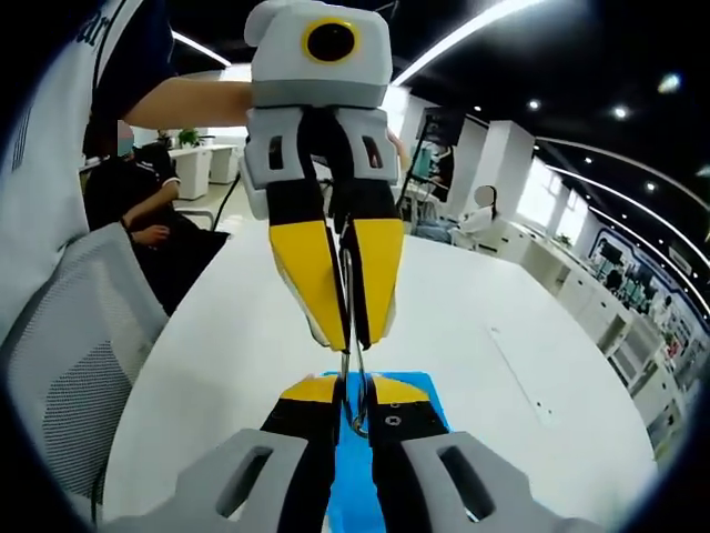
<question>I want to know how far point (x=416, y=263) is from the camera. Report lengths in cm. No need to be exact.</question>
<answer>63 centimetres</answer>
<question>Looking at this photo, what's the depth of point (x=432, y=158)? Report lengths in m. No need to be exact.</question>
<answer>1.69 metres</answer>
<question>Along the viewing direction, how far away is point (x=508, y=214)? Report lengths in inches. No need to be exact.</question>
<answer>142 inches</answer>
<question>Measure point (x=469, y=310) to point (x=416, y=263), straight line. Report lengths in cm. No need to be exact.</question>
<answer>20 centimetres</answer>
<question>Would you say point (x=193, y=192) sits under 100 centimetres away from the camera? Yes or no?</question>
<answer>no</answer>
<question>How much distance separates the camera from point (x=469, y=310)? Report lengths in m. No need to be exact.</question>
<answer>0.49 metres</answer>
